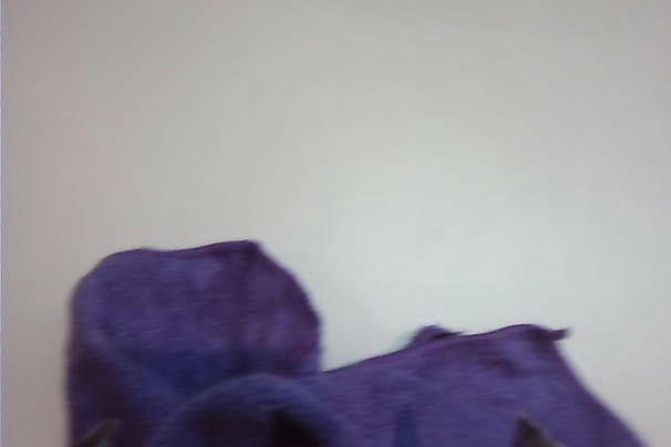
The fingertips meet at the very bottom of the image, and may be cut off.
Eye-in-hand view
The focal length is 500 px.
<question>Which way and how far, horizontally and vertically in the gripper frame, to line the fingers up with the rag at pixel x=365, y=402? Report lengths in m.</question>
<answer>0.009 meters to the right, 0.046 meters down.</answer>
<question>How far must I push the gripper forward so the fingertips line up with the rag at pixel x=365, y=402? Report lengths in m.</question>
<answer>Around 0.052 meters.</answer>
